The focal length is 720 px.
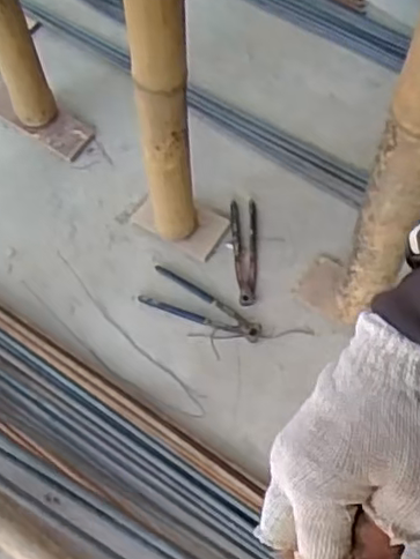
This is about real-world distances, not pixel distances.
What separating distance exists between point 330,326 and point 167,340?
31.1cm

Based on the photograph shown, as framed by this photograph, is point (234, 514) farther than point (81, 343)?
No

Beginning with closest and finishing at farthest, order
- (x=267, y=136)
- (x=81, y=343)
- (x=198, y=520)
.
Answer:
(x=198, y=520) < (x=81, y=343) < (x=267, y=136)

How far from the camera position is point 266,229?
1.458m

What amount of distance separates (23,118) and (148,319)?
0.495m

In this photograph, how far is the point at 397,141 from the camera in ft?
2.799

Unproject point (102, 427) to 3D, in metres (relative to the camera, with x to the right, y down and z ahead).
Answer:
(-0.197, 0.273, 1.313)

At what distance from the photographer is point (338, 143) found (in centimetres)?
151.3

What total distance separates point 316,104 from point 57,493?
3.072 ft

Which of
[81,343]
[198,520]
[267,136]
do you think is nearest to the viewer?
[198,520]

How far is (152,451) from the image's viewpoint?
4.259 ft

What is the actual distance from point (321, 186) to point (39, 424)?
2.383ft

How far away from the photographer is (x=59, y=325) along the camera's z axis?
1383 mm

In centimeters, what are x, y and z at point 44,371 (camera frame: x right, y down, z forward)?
(-31.2, 17.4, 135.4)

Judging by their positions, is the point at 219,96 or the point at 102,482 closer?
the point at 102,482

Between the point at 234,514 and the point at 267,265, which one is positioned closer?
the point at 234,514

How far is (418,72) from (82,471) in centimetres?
88.4

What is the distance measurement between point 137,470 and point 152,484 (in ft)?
0.123

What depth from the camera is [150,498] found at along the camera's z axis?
1259mm

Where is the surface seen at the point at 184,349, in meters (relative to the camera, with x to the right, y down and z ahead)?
(-0.049, 0.134, 1.371)

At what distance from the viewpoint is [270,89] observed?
1554 millimetres

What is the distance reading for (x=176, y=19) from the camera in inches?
36.15

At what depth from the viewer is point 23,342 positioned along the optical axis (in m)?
1.377
